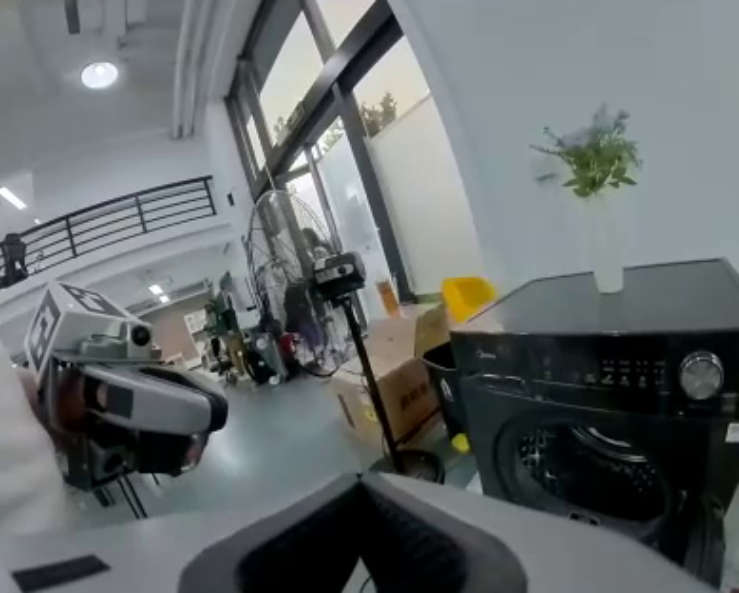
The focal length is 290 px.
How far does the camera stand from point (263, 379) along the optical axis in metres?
3.650

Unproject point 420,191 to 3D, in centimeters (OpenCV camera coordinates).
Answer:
(33.9, -70.3, 187.9)

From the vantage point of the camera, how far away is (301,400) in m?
2.675

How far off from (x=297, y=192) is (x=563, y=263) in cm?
300.8

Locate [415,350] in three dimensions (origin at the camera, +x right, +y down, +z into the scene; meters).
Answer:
(0.262, 0.305, 1.610)

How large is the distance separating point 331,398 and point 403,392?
1.206m

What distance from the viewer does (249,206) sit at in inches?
165.27

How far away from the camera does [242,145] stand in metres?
4.039

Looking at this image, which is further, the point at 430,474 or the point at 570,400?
the point at 430,474

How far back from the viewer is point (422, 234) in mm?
1999

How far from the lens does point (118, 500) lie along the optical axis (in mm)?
1455

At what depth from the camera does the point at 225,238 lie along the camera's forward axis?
15.683 feet

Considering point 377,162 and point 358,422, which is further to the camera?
point 377,162

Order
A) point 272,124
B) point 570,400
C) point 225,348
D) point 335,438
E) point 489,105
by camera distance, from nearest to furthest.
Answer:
point 570,400
point 489,105
point 335,438
point 272,124
point 225,348

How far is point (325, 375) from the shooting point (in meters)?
3.124

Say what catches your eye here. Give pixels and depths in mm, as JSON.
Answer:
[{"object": "machine", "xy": [620, 401], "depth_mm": 354}]

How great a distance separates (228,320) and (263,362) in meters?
0.773

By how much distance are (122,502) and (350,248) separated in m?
2.957
